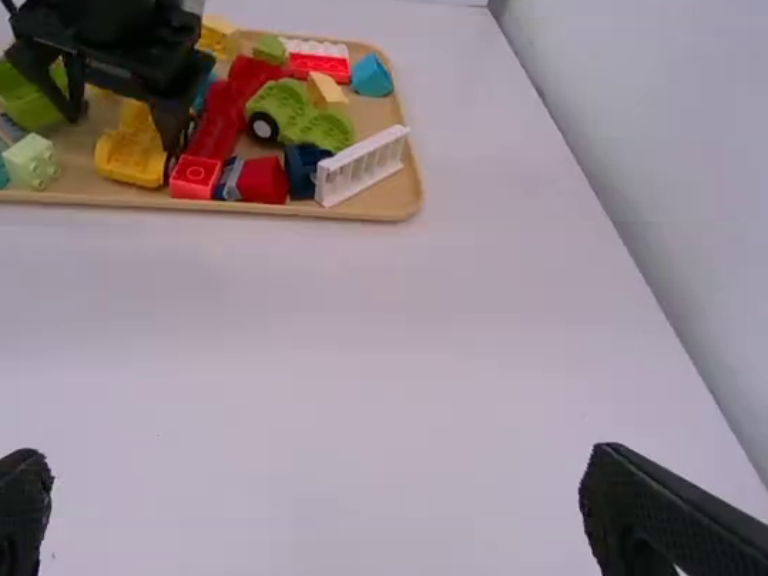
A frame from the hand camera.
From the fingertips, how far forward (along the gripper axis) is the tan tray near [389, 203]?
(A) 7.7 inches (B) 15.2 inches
B
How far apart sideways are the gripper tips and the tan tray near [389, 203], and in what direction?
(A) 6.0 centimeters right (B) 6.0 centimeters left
A
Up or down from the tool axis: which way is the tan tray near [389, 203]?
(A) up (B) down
B
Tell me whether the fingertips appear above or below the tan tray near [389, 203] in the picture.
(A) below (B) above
A
